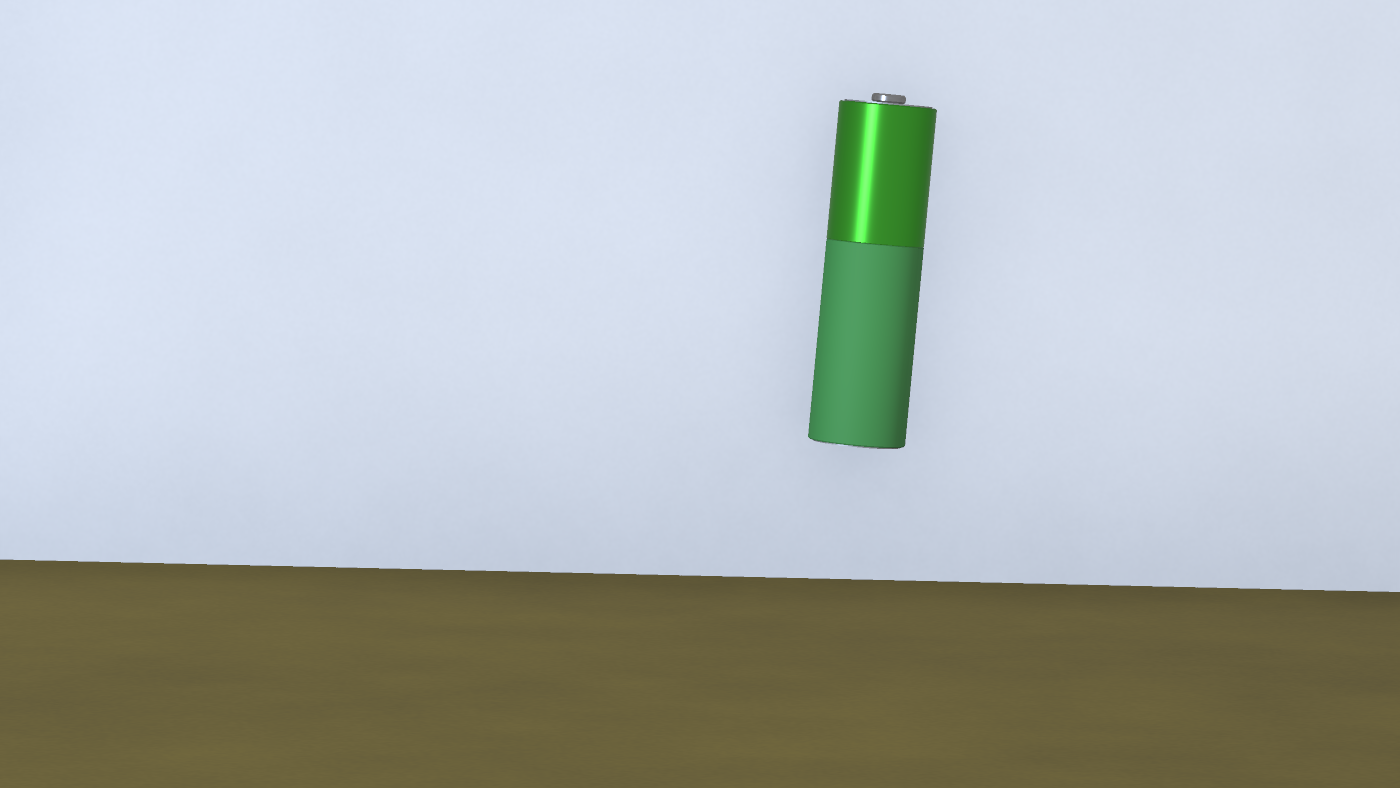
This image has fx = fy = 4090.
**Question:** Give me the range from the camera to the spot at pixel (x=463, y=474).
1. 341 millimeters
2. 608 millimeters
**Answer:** 2.

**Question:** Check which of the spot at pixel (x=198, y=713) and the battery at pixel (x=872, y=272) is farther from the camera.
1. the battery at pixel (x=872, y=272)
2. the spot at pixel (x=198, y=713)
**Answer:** 1.

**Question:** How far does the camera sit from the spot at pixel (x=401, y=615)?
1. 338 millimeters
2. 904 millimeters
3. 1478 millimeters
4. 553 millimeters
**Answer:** 4.

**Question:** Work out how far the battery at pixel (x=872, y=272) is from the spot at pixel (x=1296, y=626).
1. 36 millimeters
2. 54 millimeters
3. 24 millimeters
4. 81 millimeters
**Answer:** 4.

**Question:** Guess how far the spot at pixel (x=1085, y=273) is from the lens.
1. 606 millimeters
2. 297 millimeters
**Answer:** 1.

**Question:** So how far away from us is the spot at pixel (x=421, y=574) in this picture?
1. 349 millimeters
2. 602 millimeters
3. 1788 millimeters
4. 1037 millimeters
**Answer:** 2.

